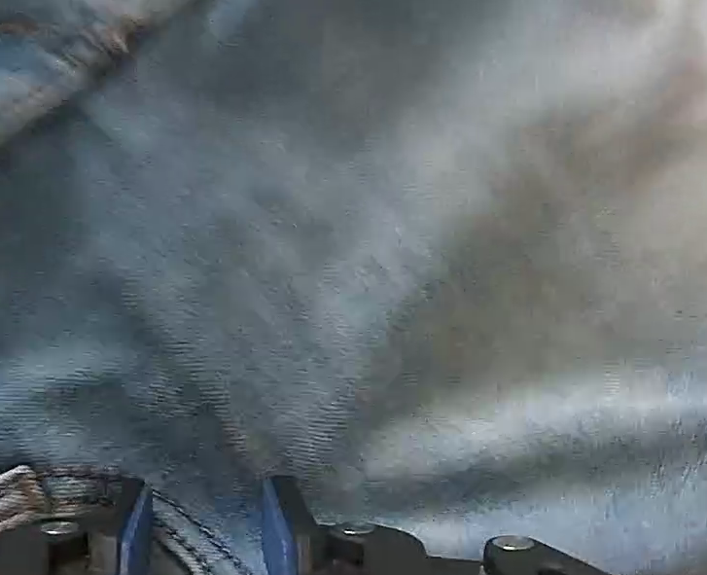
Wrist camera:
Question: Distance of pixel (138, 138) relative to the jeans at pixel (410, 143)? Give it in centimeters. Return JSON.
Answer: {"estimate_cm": 7.1}

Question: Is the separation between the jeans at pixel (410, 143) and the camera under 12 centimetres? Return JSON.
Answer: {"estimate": false}

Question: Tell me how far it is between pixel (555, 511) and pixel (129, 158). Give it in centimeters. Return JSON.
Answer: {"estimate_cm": 13.6}

